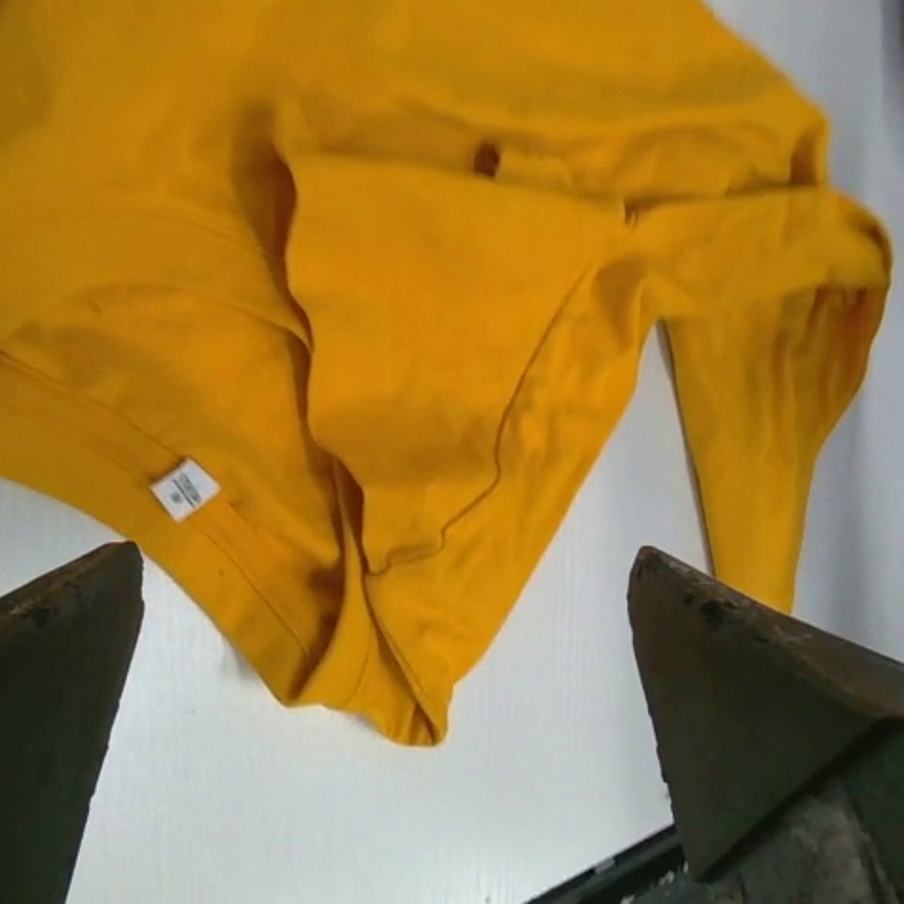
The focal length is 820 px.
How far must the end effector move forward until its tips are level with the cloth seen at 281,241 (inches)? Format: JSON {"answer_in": 5.2}
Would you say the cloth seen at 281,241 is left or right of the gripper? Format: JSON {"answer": "left"}
